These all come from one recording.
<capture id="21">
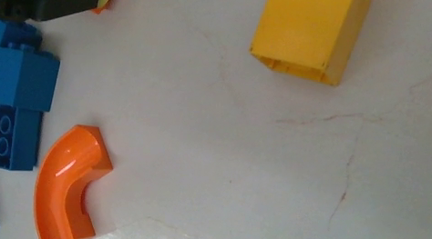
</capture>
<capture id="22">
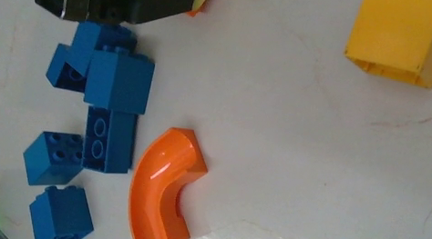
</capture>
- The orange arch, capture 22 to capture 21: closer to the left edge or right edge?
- left edge
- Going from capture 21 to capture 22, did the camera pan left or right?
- left
